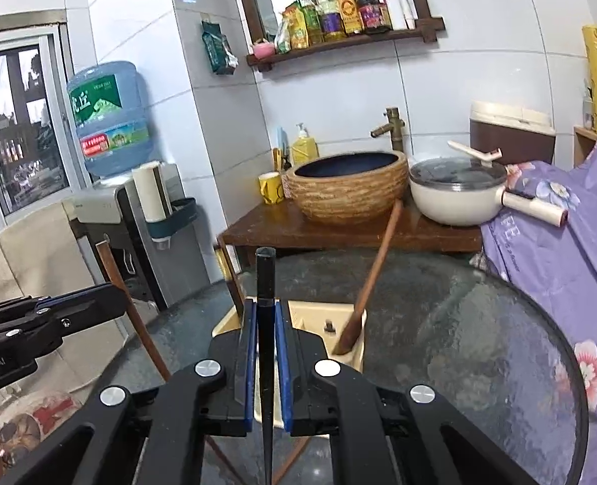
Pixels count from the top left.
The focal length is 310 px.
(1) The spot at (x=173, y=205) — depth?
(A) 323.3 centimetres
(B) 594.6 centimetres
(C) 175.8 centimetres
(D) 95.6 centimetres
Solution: (D)
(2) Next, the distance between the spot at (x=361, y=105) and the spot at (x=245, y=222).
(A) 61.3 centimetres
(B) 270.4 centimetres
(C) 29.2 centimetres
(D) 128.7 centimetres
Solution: (A)
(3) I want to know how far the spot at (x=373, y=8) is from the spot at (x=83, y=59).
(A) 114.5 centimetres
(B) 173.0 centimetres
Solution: (A)
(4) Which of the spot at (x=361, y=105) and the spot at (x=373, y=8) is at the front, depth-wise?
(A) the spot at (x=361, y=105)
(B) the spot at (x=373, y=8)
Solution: (B)
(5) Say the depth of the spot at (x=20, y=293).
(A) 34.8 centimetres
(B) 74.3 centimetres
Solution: (B)
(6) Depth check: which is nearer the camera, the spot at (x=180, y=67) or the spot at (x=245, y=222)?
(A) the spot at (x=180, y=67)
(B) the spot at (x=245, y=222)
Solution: (A)
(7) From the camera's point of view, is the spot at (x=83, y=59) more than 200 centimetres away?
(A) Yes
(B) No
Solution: (B)
